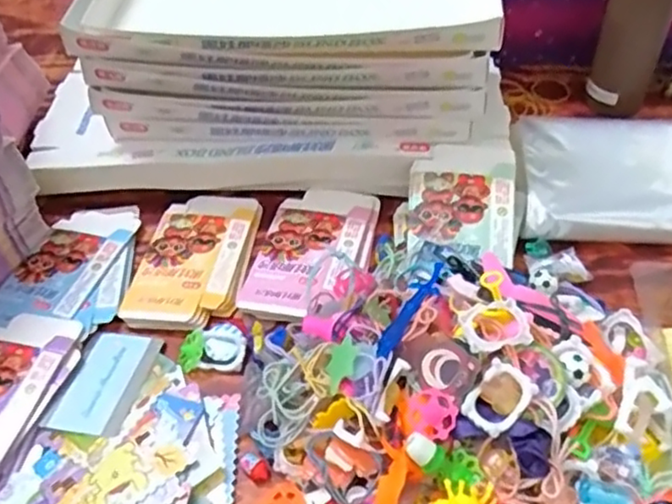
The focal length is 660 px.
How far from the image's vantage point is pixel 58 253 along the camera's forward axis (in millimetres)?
582

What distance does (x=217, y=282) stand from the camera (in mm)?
546

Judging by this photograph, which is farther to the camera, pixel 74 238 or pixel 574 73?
pixel 574 73

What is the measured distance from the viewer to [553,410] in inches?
15.56

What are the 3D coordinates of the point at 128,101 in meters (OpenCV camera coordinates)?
(-0.184, -0.133, 0.571)

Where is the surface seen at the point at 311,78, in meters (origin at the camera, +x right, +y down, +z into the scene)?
(-0.020, -0.142, 0.530)

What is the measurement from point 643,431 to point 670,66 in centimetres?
46.0

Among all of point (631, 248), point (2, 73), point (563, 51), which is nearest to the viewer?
point (631, 248)

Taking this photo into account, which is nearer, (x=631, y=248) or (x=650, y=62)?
(x=631, y=248)

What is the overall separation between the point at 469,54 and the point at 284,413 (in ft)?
1.005

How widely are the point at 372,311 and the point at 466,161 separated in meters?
0.182

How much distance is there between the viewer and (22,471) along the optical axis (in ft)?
1.490

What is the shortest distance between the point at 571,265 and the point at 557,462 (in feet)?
0.663

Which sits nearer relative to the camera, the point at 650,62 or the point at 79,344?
the point at 79,344

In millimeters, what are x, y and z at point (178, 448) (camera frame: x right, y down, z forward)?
(-107, 133, 449)

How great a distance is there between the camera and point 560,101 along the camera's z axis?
0.697 m

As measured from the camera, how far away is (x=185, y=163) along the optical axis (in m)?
0.605

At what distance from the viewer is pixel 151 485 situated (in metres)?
0.430

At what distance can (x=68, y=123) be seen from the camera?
0.645 meters

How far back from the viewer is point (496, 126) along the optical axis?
596mm

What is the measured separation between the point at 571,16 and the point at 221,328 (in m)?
0.490

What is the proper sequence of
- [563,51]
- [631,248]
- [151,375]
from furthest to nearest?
[563,51], [631,248], [151,375]

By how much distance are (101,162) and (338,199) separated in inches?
8.77
